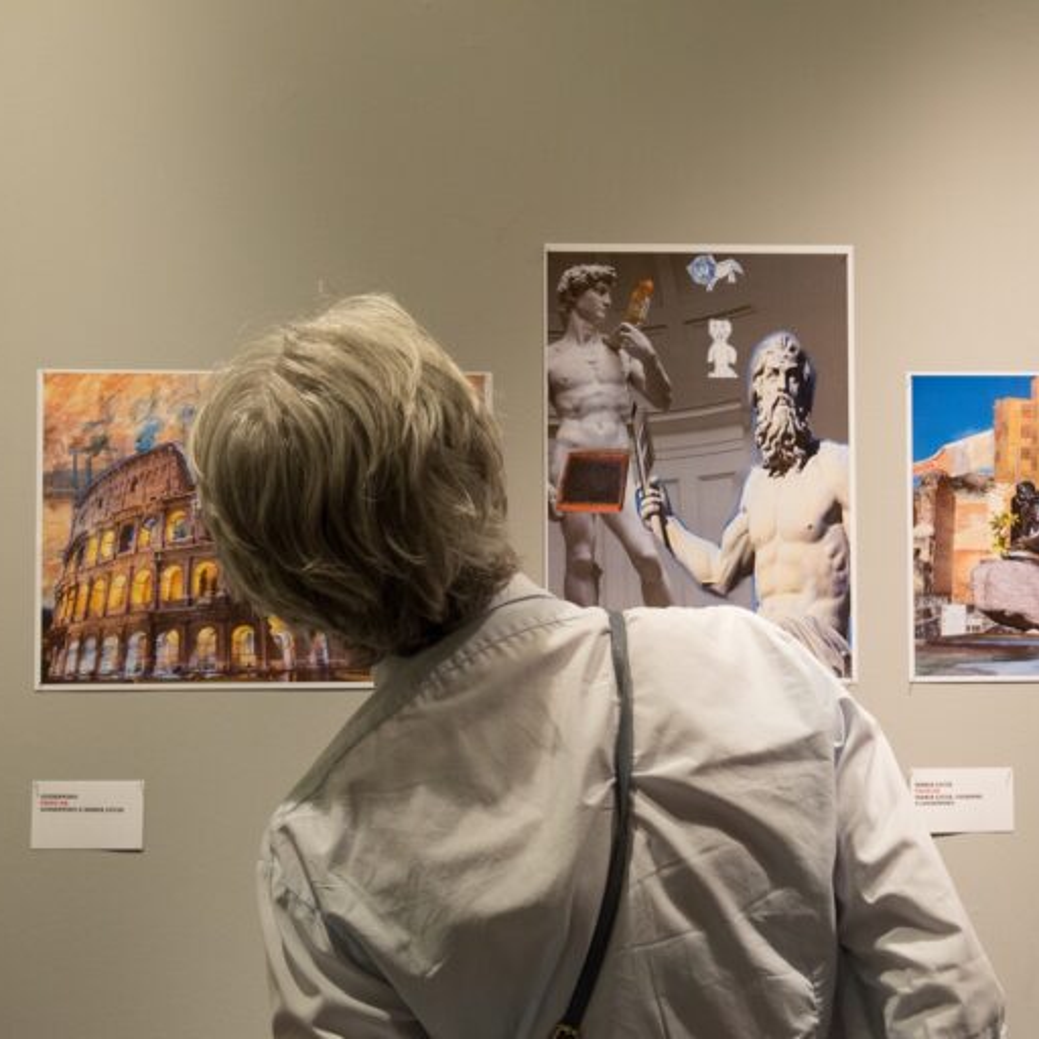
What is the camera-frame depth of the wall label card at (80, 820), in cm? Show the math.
Edge pixels: (30, 815), (144, 815)
Real size across the line of sight ≈ 14.5 cm
Size in pixels = 144 - 30 = 114 px
Focal length ≈ 1190 px
Distance = focal length * real size / size in pixels = 1190 * 14.5 / 114 = 151.4 cm
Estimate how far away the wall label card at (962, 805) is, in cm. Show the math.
Edge pixels: (913, 802), (1015, 800)
Real size across the line of sight ≈ 13.1 cm
Size in pixels = sqrt((1015 - 913)^2 + (802 - 800)^2) = 102 px
Distance = focal length * real size / size in pixels = 1190 * 13.1 / 102 = 152.8 cm
